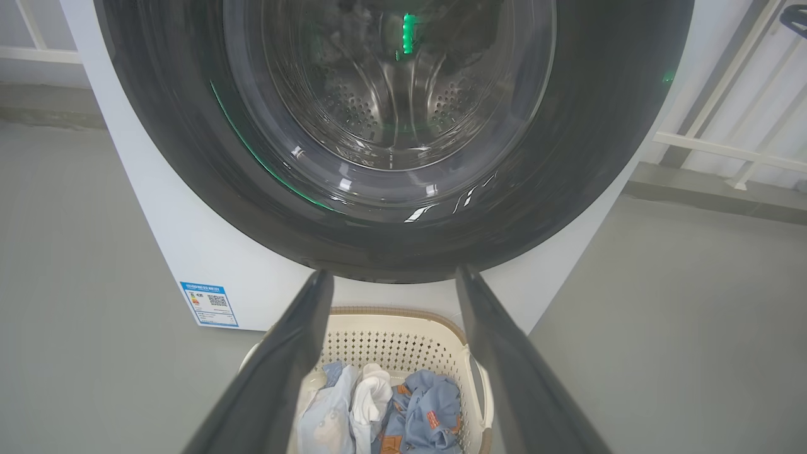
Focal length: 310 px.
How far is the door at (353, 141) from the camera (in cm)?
27.8
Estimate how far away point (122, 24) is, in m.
0.236
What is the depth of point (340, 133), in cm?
35.8
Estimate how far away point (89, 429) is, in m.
0.384
